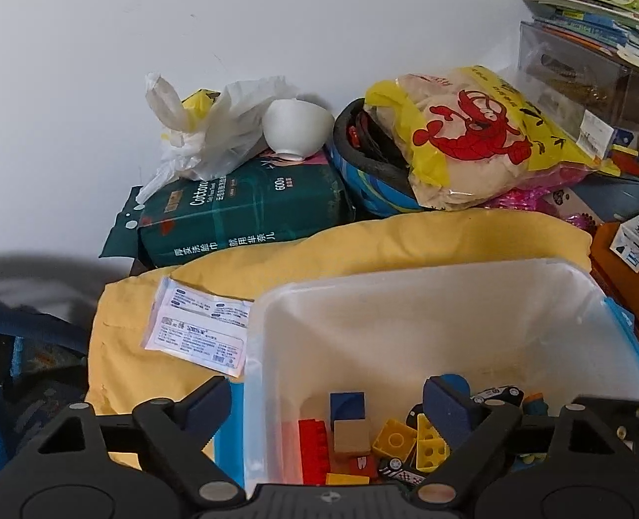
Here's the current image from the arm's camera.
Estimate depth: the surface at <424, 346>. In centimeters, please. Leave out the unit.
31.0
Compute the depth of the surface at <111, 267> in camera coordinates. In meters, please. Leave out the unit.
0.709
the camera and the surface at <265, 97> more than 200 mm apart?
Yes
